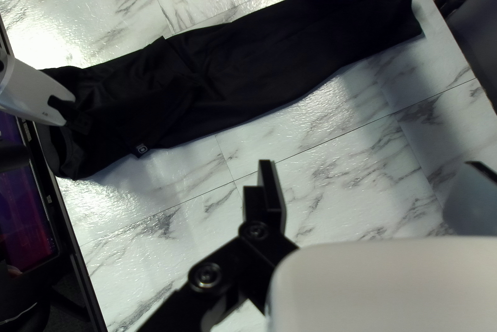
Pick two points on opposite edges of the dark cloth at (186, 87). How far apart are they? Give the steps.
Actual size ~ 70.4 cm
Endpoints: (39, 130), (417, 21)
Size in the image = sqrt((417 - 39)**2 + (130 - 21)**2) = 393 px
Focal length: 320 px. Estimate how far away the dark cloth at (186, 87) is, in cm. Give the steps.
Distance from the camera = focal length * actual size / size in the image = 320 * 70.4 / 393 = 57.3 cm
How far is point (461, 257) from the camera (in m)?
0.07
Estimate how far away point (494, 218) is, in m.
0.12
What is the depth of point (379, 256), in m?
0.08
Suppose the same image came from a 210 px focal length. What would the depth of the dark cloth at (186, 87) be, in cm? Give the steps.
Distance from the camera = focal length * actual size / size in the image = 210 * 70.4 / 393 = 37.6 cm
